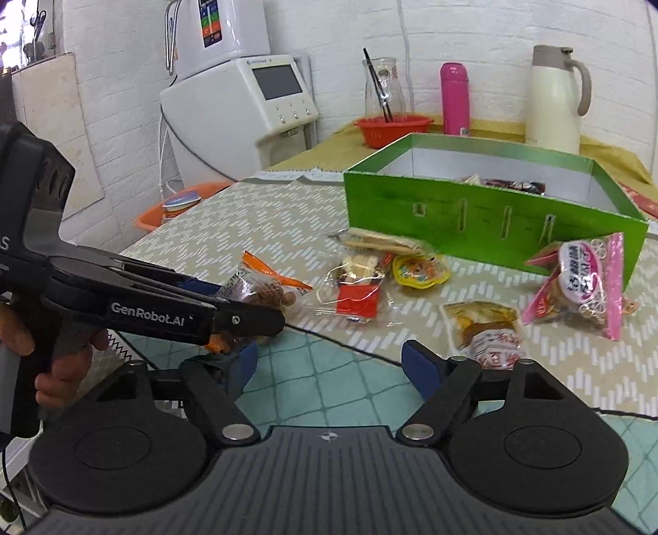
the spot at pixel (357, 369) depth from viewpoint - 7.0 in
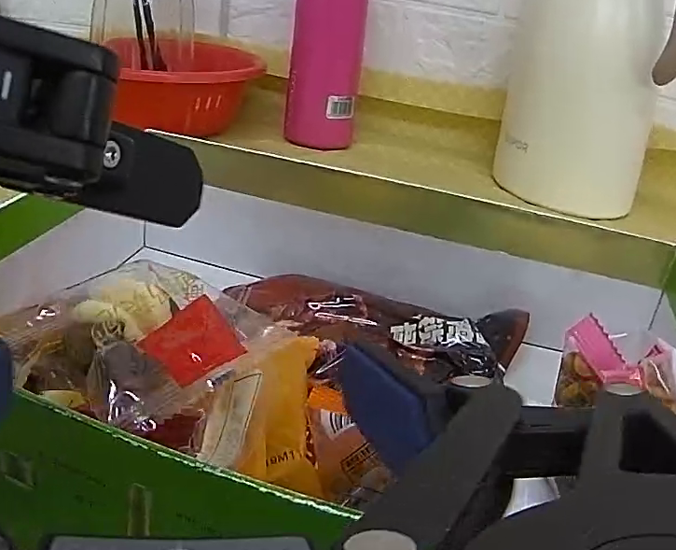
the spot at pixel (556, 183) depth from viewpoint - 21.5 in
